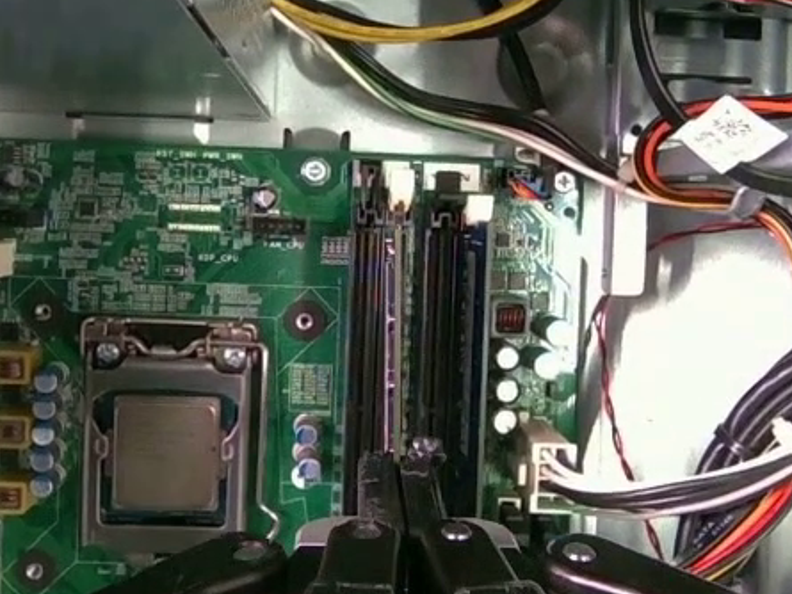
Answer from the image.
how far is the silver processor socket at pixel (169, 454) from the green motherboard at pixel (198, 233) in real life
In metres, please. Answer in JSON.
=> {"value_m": 0.063}
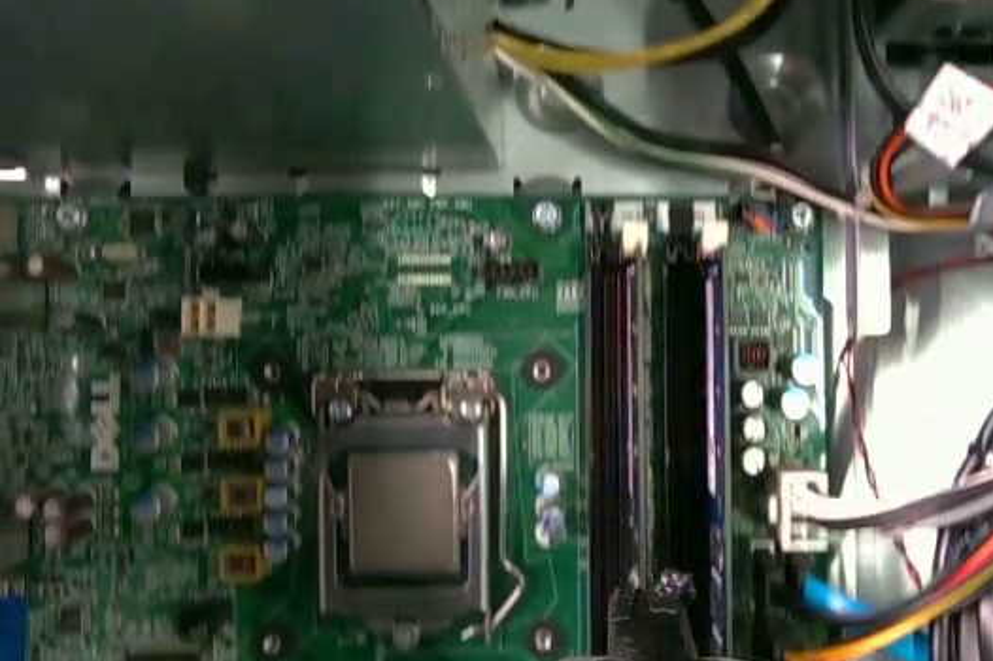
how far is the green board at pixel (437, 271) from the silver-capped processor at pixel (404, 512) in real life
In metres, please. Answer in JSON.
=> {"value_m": 0.067}
